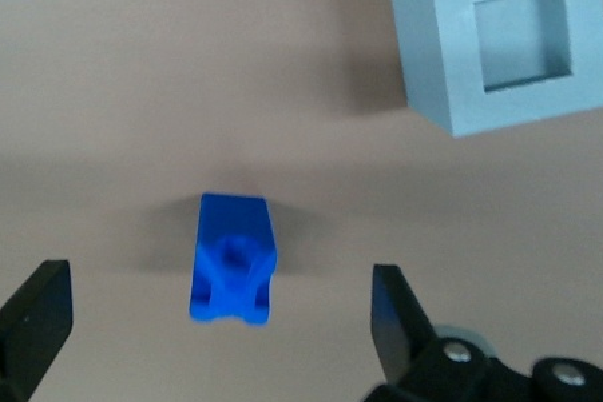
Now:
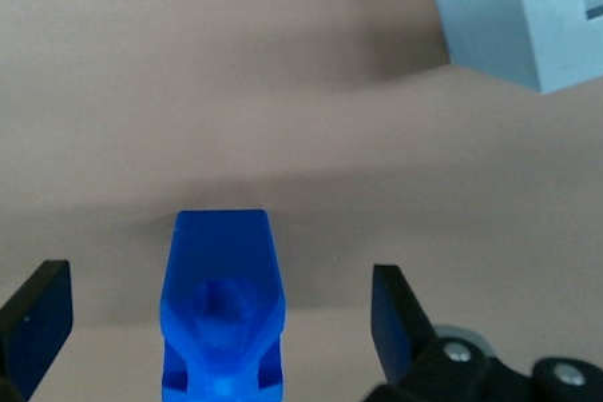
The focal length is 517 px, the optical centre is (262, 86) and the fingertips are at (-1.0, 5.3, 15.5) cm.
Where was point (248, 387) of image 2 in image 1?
[248, 305]
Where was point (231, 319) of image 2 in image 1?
[240, 265]
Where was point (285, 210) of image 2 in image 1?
[280, 200]
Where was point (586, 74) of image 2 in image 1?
[481, 127]
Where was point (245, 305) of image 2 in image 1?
[250, 257]
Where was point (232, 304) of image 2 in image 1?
[241, 257]
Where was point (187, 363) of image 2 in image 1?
[211, 285]
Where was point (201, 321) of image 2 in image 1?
[221, 261]
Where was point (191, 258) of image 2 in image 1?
[214, 222]
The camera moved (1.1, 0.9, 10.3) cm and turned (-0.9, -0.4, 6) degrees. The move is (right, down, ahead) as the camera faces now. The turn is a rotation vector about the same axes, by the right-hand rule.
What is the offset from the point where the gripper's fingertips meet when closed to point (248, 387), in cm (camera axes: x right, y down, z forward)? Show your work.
In image 1: (248, 305)
Lens distortion: small
Without the rotation = (248, 305) rotated by (0.9, 0.4, -6) degrees = (274, 296)
Disparity in y = 296 − 387 = -91 px
Pixels from centre = 296 − 86 = 210 px
Depth = (focal length × move down − pixels from centre × move ahead) ÷ disparity = (517 × 0.9 − 210 × 10.3) ÷ (-91) = (465.3 − 2163) ÷ (-91) = -1697.7 ÷ (-91) = 18.7 cm
Right of the camera ≈ -0.5 cm
Down from the camera ≈ 11.1 cm
Offset = (right, down, depth) − fingertips = (-0.5, 11.1, 18.7) − (-1.0, 5.3, 15.5) = (0.5, 5.8, 3.2) cm
If I closed now, would that point be between the fingertips? no
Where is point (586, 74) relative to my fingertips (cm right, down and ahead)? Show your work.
In image 1: (481, 127)
Lens distortion: small
Without the rotation = (481, 127) rotated by (0.9, 0.4, -6) degrees = (488, 96)
Disparity in x = 488 − 586 = -98 px
Pixels from centre = 488 − 262 = 226 px
Depth = (focal length × move right − pixels from centre × move ahead) ÷ disparity = (517 × 1.1 − 226 × 10.3) ÷ (-98) = (568.7 − 2327.8) ÷ (-98) = -1759.1 ÷ (-98) = 17.9 cm
Right of the camera = (x − centre x) × depth ÷ focal length = (586 − 262) × 17.9 ÷ 517 = 11.2 cm
Down from the camera = (y − centre y) × depth ÷ focal length = (74 − 86) × 17.9 ÷ 517 = -0.4 cm
Offset = (right, down, depth) − fingertips = (11.2, -0.4, 17.9) − (-1.0, 5.3, 15.5) = (12.2, -5.7, 2.4) cm
If I closed now, would that point be between the fingertips? no
